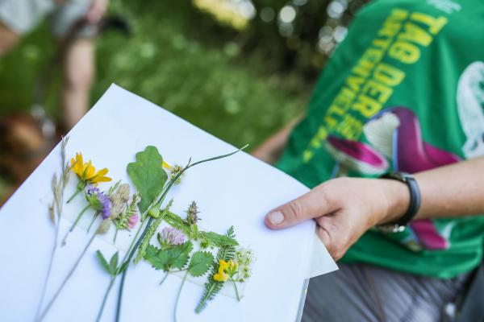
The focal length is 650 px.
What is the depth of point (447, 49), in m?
0.727
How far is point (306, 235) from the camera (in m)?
0.603
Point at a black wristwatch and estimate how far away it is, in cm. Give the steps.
Location: (410, 206)
Edge pixels: (398, 232), (407, 173)
Size in the image = √((407 - 398)² + (232 - 173)²) = 60 px
Actual size ≈ 6.2 cm
Distance from the camera = focal length × actual size / size in the image = 650 × 6.2 / 60 = 67.2 cm
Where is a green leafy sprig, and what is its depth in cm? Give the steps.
Location: (211, 282)
Edge pixels: (199, 312), (233, 227)
Size in the image = √((233 - 199)² + (312 - 227)²) = 92 px
Actual size ≈ 7.9 cm
Distance from the camera = focal length × actual size / size in the image = 650 × 7.9 / 92 = 55.8 cm
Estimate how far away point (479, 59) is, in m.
0.700
